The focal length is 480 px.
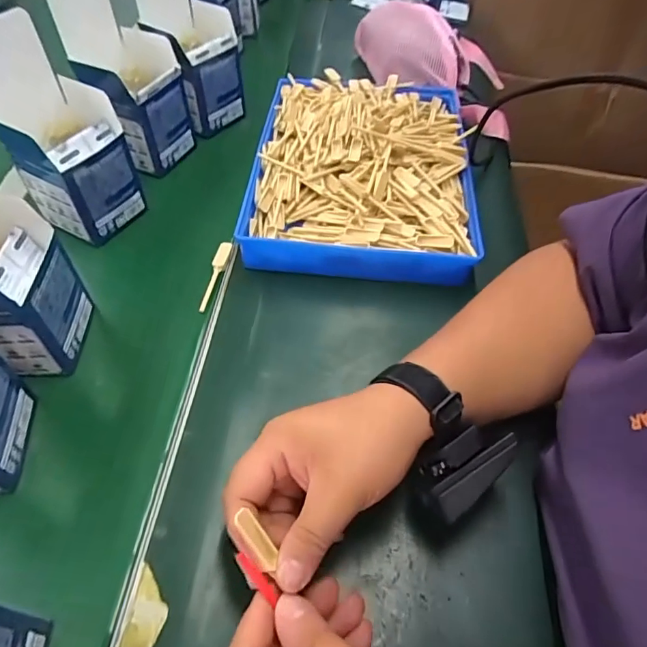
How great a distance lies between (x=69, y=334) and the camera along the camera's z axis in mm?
396

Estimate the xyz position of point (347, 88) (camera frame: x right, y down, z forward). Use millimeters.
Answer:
(30, -296, 608)

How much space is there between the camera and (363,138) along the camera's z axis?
1.738 feet

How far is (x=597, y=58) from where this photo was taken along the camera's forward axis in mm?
927

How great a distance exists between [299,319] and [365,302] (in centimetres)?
6.8

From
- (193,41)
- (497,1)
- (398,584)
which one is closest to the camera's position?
(398,584)

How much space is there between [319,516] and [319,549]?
0.054 feet

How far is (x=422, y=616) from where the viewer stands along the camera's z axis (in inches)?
11.68

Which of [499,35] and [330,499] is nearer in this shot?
[330,499]

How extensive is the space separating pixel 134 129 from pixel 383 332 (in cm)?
35.9

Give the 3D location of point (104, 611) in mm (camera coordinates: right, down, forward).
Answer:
(-192, 252, 410)

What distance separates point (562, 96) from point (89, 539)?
1075 millimetres

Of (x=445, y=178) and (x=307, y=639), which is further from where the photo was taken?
(x=445, y=178)

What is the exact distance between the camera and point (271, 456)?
26.9cm

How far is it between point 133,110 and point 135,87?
0.149 feet

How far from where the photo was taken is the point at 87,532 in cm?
41.6

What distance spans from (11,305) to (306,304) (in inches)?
9.46

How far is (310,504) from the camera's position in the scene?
0.854 ft

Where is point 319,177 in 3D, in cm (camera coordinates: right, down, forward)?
(-0.5, -15.5, 51.1)

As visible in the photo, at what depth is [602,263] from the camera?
32.0 cm

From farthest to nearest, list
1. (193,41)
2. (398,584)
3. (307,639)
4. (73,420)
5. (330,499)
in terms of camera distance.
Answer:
(193,41), (73,420), (398,584), (330,499), (307,639)

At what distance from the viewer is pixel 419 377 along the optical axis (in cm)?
30.3

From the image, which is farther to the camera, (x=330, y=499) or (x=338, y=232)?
(x=338, y=232)
